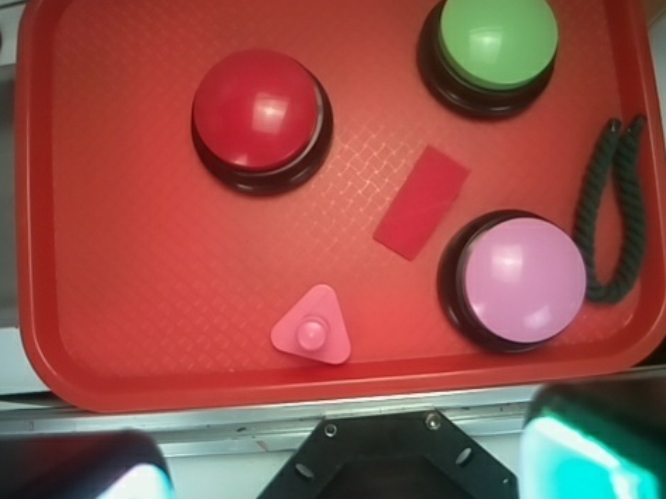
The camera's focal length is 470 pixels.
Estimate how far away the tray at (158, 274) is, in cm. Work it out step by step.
Physical span ≈ 39.6 cm
Opposite edges: (17, 182), (665, 161)
Span in the image = √((665 - 17)² + (182 - 161)²) = 648 px
Depth = focal length × physical span / span in the image = 470 × 39.6 / 648 = 28.7 cm
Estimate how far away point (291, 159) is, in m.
0.259
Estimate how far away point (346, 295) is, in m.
0.277
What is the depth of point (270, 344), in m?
0.275
